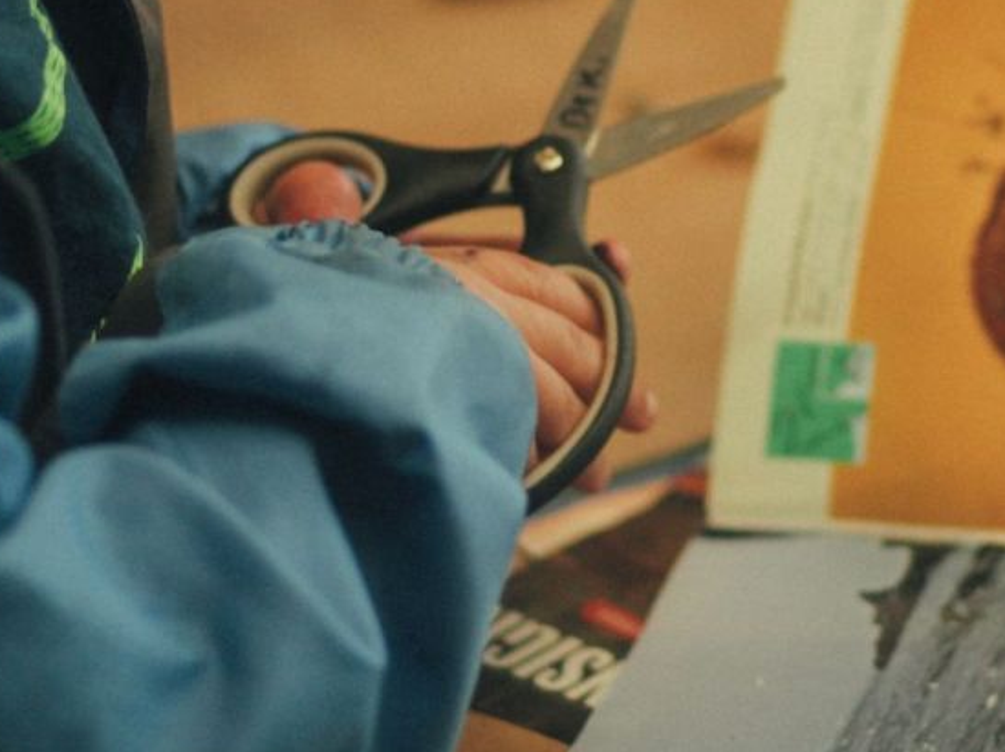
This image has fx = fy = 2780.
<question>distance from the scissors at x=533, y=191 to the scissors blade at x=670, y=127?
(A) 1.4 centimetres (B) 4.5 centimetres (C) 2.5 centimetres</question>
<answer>(B) 4.5 centimetres</answer>
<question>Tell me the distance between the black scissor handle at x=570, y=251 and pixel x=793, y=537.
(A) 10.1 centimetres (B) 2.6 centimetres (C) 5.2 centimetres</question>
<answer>(A) 10.1 centimetres</answer>
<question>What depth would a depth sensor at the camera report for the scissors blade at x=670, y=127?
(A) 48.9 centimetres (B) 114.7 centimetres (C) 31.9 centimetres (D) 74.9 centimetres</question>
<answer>(D) 74.9 centimetres</answer>
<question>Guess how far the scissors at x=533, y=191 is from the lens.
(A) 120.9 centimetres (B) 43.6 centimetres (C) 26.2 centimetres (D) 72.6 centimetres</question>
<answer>(D) 72.6 centimetres</answer>
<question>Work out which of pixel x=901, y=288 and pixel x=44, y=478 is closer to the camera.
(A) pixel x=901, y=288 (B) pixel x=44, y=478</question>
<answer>(B) pixel x=44, y=478</answer>
